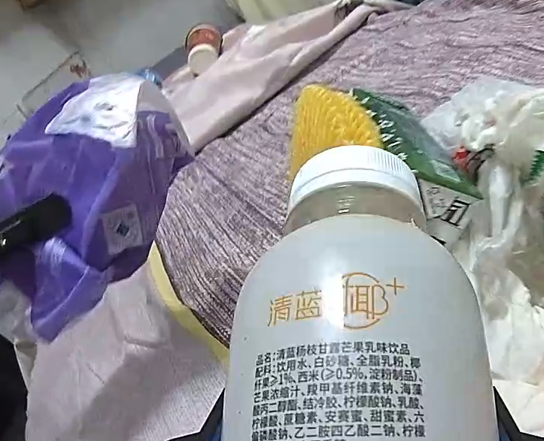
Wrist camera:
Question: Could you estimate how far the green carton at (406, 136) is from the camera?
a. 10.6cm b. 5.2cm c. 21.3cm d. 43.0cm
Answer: c

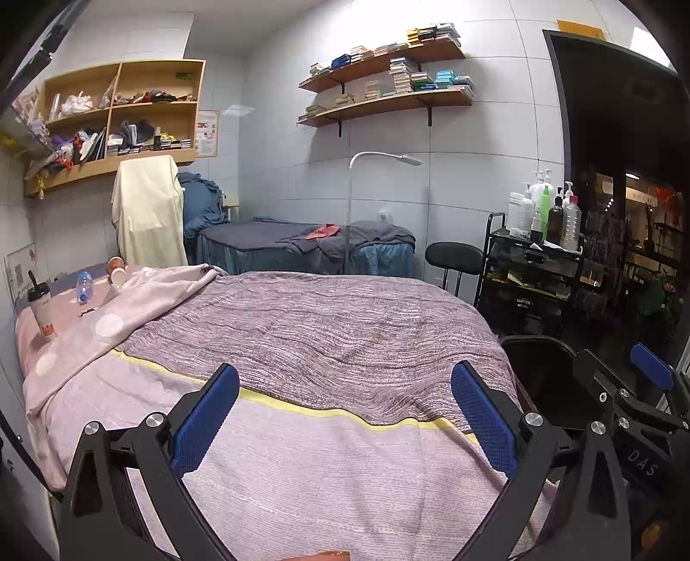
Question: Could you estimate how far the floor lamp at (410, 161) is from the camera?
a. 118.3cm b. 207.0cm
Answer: a

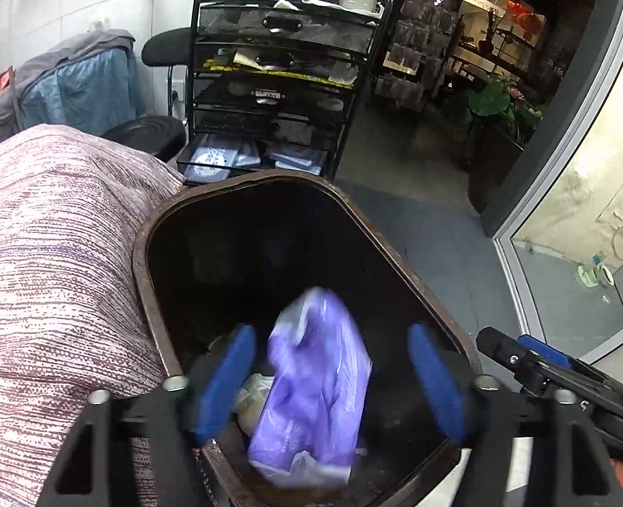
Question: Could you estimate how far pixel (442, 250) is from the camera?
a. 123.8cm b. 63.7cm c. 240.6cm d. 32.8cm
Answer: a

